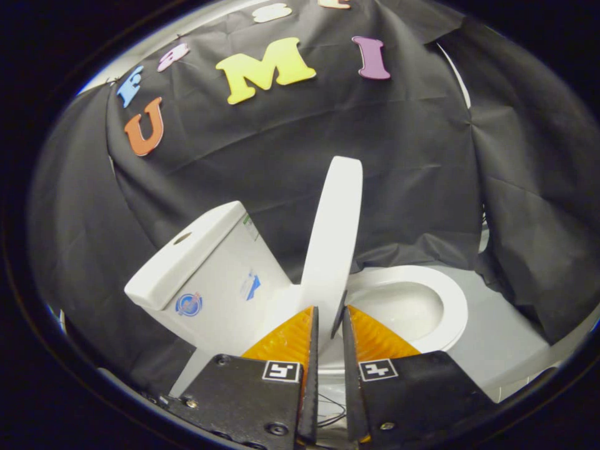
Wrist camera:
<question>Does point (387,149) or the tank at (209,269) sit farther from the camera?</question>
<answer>Point (387,149) is deeper.</answer>
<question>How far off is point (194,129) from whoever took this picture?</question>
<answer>Maybe 29.2 inches.</answer>
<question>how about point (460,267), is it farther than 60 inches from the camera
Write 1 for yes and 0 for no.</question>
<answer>0</answer>
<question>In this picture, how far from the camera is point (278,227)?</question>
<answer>Approximately 41.1 inches.</answer>
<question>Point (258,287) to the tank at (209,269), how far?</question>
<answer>Close to 6.6 inches.</answer>
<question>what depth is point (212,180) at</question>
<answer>Point (212,180) sits about 35.0 inches away.</answer>
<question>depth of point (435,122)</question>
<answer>The camera is 23.1 inches from point (435,122).</answer>
